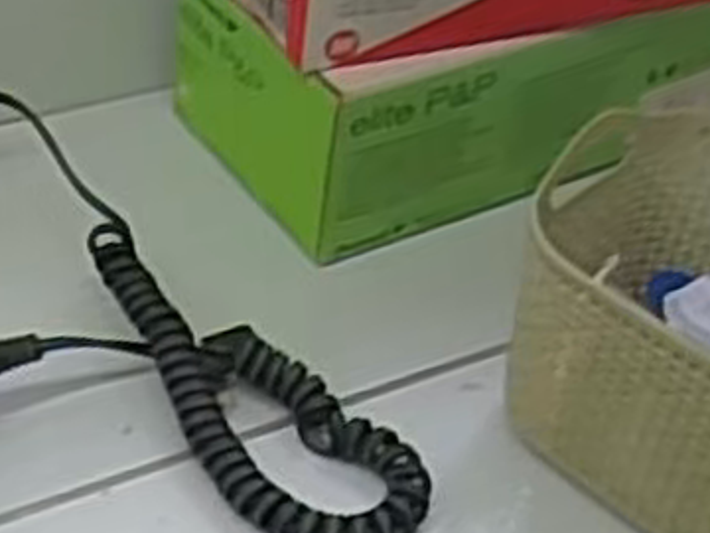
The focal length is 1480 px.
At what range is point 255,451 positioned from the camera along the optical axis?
0.472 m

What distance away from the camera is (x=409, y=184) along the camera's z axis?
21.37 inches

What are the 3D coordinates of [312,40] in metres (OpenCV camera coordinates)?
(-0.015, -0.076, 0.496)

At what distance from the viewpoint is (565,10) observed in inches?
20.97

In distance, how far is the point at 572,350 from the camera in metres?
0.446

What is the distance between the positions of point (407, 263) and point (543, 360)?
165 millimetres

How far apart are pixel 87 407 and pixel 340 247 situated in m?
0.118

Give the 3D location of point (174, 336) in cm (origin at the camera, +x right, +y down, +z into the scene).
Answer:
(-5.9, 2.3, 47.6)

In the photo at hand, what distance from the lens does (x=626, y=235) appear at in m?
0.530

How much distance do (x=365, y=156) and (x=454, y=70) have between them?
1.71 inches

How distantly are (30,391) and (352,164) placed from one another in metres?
0.136

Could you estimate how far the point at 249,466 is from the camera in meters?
0.451

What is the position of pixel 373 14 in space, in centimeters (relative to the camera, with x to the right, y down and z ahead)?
(0.6, -8.4, 49.9)

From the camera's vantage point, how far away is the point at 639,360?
42.8 centimetres

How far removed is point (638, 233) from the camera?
53.1 centimetres

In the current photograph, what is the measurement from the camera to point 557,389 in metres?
0.459
